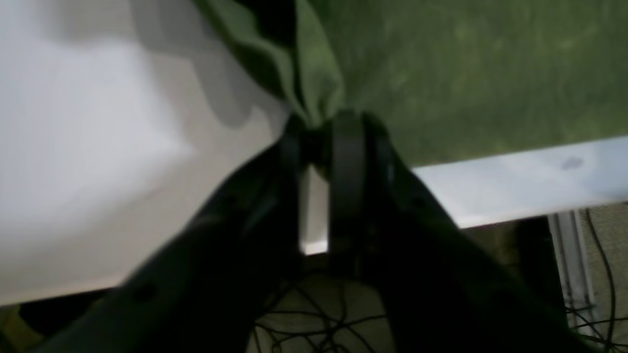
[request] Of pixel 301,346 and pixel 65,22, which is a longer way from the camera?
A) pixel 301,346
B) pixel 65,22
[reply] A)
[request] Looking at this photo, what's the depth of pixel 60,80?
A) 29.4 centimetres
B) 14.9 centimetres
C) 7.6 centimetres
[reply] B)
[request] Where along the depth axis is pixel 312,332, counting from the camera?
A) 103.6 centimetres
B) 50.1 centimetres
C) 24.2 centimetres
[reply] A)
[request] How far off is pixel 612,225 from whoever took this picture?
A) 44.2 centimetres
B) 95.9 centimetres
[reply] B)
